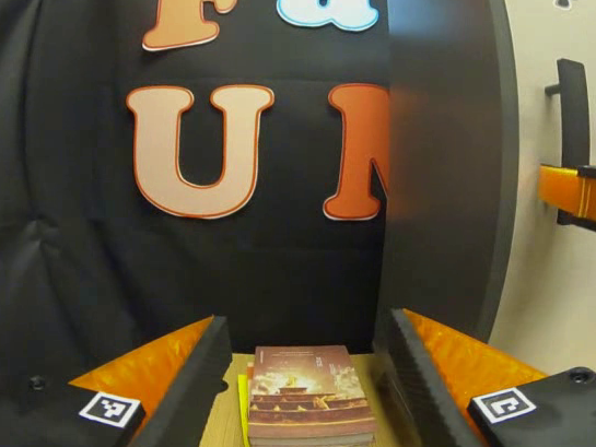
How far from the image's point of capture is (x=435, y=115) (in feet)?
1.205

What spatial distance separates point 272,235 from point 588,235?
22.50 inches

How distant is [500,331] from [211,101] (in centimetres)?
66.8

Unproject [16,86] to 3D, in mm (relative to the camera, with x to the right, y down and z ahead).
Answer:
(-666, -317, 560)

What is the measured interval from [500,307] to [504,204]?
0.105 meters

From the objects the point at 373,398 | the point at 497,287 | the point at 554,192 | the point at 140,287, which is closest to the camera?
the point at 554,192

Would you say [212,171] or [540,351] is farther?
[212,171]

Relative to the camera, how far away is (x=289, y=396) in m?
0.478

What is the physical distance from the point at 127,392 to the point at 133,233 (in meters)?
0.711

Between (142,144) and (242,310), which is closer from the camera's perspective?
(142,144)

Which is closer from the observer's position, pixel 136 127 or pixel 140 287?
pixel 136 127

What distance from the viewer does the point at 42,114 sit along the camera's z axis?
610 mm

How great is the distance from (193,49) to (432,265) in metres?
0.660

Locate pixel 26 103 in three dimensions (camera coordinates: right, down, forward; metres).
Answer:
(-0.643, -0.279, 0.591)

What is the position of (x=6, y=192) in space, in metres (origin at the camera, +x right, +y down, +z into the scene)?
(-0.647, -0.037, 0.576)

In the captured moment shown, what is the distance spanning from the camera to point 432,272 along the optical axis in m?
0.393

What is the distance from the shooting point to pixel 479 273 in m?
0.282

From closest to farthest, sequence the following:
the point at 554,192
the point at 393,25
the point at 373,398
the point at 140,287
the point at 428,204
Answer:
the point at 554,192, the point at 428,204, the point at 393,25, the point at 373,398, the point at 140,287

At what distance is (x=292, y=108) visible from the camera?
66.4 cm

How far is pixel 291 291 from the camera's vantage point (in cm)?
75.1

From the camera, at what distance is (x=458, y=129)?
31.3cm

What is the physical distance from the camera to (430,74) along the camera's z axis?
1.215 feet

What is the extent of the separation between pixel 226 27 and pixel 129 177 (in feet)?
1.418
